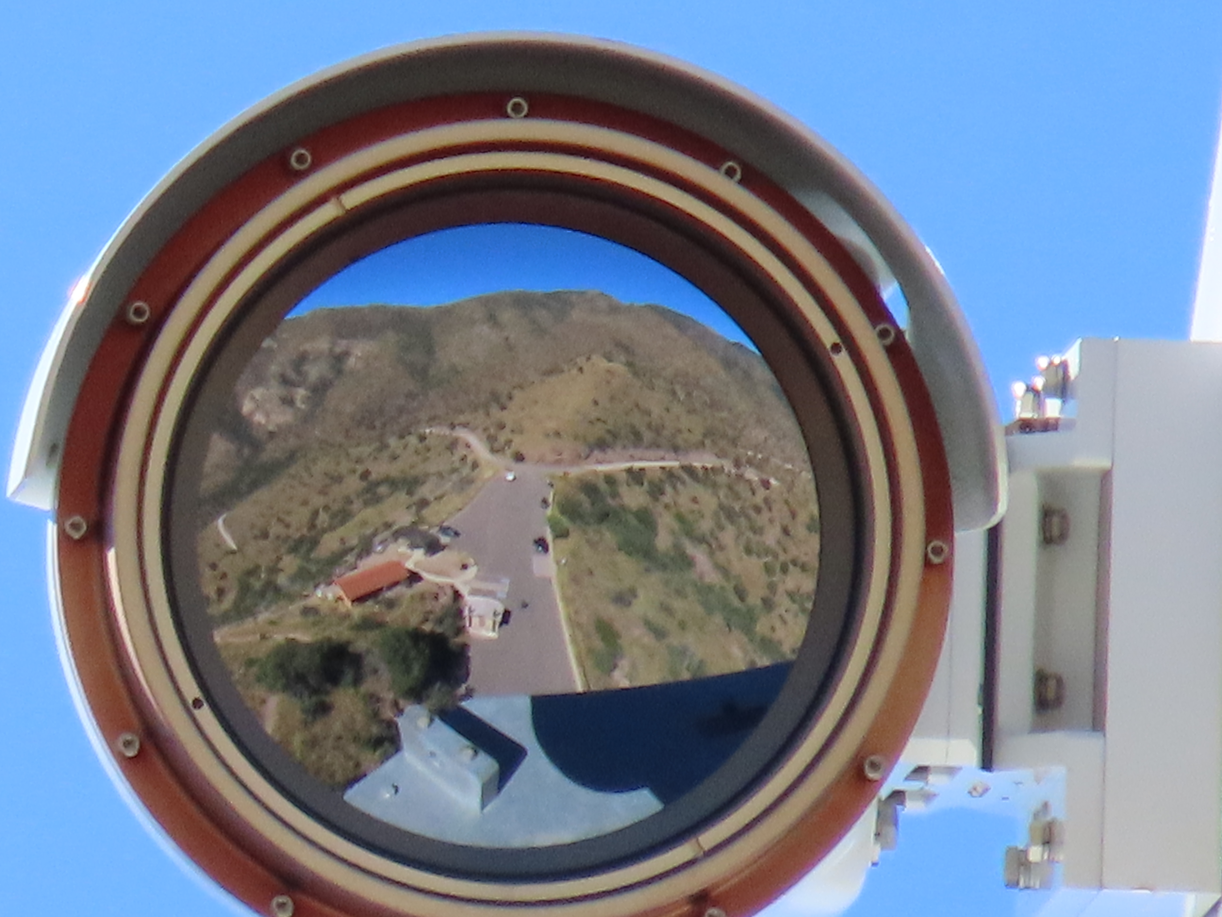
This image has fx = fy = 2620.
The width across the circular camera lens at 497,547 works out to 20 centimetres.
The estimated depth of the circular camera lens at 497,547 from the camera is 79 centimetres.
